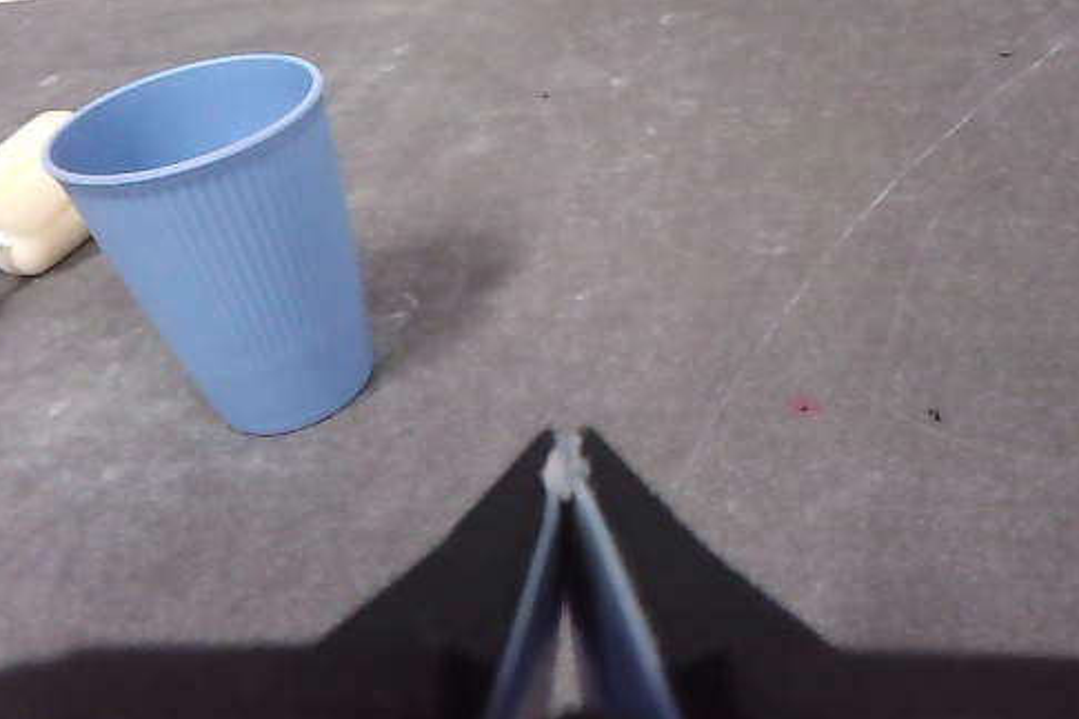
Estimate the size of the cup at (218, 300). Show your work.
Physical size ~ 12.2 cm
Edges: (174, 70), (244, 432)
Apparent size = sqrt((244 - 174)**2 + (432 - 70)**2) = 369 px
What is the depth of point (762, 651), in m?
0.079
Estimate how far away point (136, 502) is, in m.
0.319
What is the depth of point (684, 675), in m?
0.071
